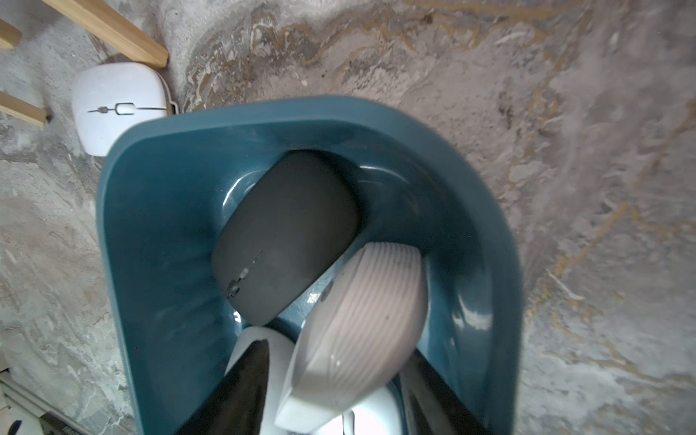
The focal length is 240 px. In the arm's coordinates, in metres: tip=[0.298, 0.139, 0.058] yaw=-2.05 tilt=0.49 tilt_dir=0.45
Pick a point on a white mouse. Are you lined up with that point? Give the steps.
White mouse: at (121, 95)
Spot straight below the gripper: (335, 353)
Offset right in the image ≈ -0.161 m
Offset up in the image ≈ 0.109 m
Image right, in the arm's axes = (cos(yaw), sin(yaw)) = (cos(-2.05), sin(-2.05)) = (-0.461, -0.887)
Image up, in the arm's axes = (-sin(yaw), cos(yaw)) = (0.887, -0.461)
Move = offset right × image right + offset up × image up = -0.161 × (-0.461, -0.887) + 0.109 × (0.887, -0.461) = (0.171, 0.093) m
Target = tip + move = (0.298, 0.139) + (0.171, 0.093) = (0.469, 0.232) m
Distance to move = √(0.171² + 0.093²) = 0.195 m
Lined up (within 0.02 m)? 0.195 ≥ 0.02, so no
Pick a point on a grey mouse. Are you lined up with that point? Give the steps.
Grey mouse: at (291, 228)
Spot straight below the gripper: (335, 353)
Offset right in the image ≈ -0.037 m
Offset up in the image ≈ 0.037 m
Image right, in the arm's axes = (cos(yaw), sin(yaw)) = (cos(-2.05), sin(-2.05)) = (-0.461, -0.887)
Image up, in the arm's axes = (-sin(yaw), cos(yaw)) = (0.887, -0.461)
Move = offset right × image right + offset up × image up = -0.037 × (-0.461, -0.887) + 0.037 × (0.887, -0.461) = (0.050, 0.016) m
Target = tip + move = (0.298, 0.139) + (0.050, 0.016) = (0.348, 0.155) m
Distance to move = √(0.050² + 0.016²) = 0.052 m
Lined up (within 0.02 m)? 0.052 ≥ 0.02, so no
